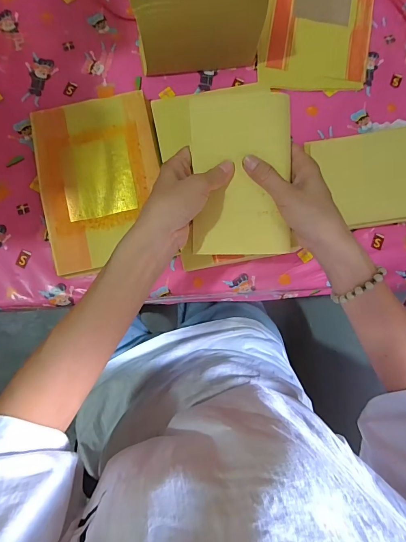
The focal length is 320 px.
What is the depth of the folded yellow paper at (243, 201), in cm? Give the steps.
Edge pixels: (240, 88), (242, 255)
Real size ≈ 17.7 cm
Size in pixels = √((242 - 240)² + (255 - 88)²) = 167 px
Depth = focal length · real size / size in pixels = 320 · 17.7 / 167 = 33.9 cm
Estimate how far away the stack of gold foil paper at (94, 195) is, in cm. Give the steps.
Edge pixels: (66, 104), (98, 269)
Real size ≈ 23.2 cm
Size in pixels = √((98 - 66)² + (269 - 104)²) = 168 px
Depth = focal length · real size / size in pixels = 320 · 23.2 / 168 = 44.2 cm
